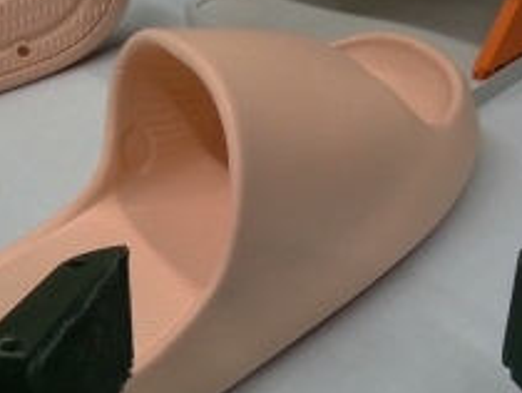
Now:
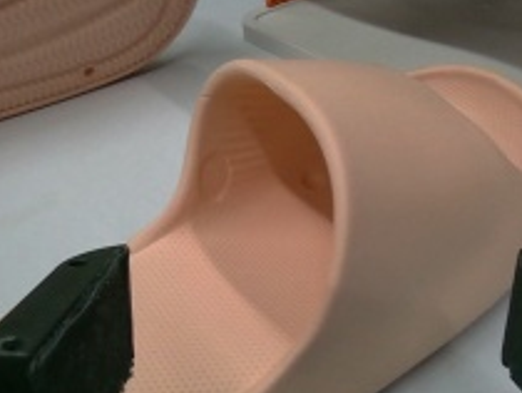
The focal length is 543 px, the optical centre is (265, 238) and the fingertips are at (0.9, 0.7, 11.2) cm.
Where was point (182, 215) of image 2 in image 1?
[106, 187]
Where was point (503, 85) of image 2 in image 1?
[419, 49]
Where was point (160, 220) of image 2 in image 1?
[84, 193]
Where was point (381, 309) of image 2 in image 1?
[288, 258]
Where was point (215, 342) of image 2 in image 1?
[133, 301]
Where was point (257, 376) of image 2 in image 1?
[169, 327]
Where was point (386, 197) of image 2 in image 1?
[283, 153]
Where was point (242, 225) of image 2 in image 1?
[167, 195]
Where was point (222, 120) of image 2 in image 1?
[140, 93]
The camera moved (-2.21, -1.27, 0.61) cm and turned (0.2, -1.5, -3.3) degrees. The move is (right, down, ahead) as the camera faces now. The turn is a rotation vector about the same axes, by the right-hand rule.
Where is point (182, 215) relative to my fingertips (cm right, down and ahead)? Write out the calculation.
Same point in image 1: (106, 187)
Lens distortion: small
Without the rotation = (106, 187) rotated by (-0.2, 1.5, 3.3) degrees = (124, 181)
Parallax in x = 124 - 182 = -58 px
Pixels from centre = 124 - 265 = -141 px
Depth = (focal length * move right - pixels from centre * move ahead) / parallax = (543 * (-2.21) - (-141) * 0.61) / (-58) = (-1200.03 - (-86.01)) / (-58) = -1114.02 / (-58) = 19.2 cm
Right of the camera = (x - centre x) * depth / focal length = (182 - 265) * 19.2 / 543 = -2.9 cm
Down from the camera = (y - centre y) * depth / focal length = (215 - 238) * 19.2 / 543 = -0.8 cm
Offset = (right, down, depth) - fingertips = (-2.9, -0.8, 19.2) - (0.9, 0.7, 11.2) = (-3.8, -1.5, 8.0) cm
Between the fingers? no
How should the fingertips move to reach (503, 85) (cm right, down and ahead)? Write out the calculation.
Same point in image 1: (419, 49)
Lens distortion: small
Without the rotation = (419, 49) rotated by (-0.2, 1.5, 3.3) degrees = (445, 59)
Parallax in x = 445 - 503 = -58 px
Pixels from centre = 445 - 265 = 180 px
Depth = (focal length * move right - pixels from centre * move ahead) / parallax = (543 * (-2.21) - 180 * 0.61) / (-58) = (-1200.03 - 109.8) / (-58) = -1309.83 / (-58) = 22.6 cm
Right of the camera = (x - centre x) * depth / focal length = (503 - 265) * 22.6 / 543 = 9.9 cm
Down from the camera = (y - centre y) * depth / focal length = (85 - 238) * 22.6 / 543 = -6.4 cm
Offset = (right, down, depth) - fingertips = (9.9, -6.4, 22.6) - (0.9, 0.7, 11.2) = (9.0, -7.1, 11.4) cm
Between the fingers? no
